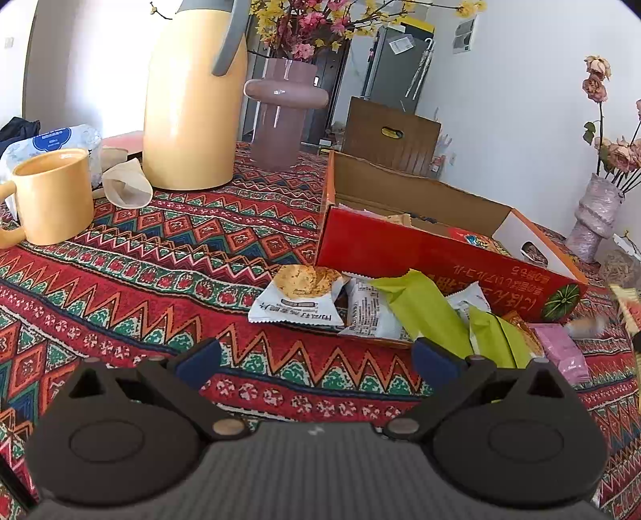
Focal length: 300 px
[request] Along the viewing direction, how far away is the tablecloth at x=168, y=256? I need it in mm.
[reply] 241 mm
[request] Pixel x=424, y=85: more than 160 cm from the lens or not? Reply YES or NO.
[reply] YES
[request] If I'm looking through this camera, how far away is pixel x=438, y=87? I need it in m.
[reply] 2.126 m
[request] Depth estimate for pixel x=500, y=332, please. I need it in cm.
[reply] 16.6 cm
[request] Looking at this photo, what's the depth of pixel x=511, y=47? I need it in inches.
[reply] 41.7 in
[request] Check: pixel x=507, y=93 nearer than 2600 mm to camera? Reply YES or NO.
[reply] YES
